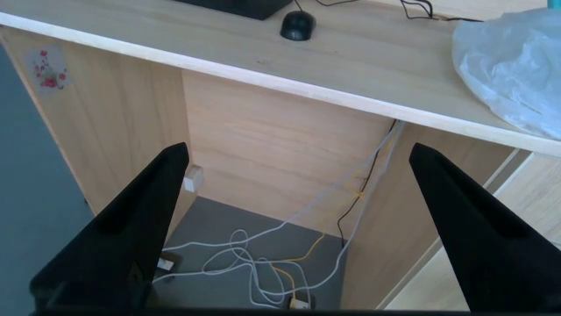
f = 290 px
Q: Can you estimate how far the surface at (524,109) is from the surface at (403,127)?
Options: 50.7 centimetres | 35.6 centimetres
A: 50.7 centimetres
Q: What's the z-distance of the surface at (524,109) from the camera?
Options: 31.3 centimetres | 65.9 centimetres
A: 31.3 centimetres
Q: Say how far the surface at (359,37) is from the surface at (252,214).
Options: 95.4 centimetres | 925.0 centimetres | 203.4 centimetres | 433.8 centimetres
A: 95.4 centimetres
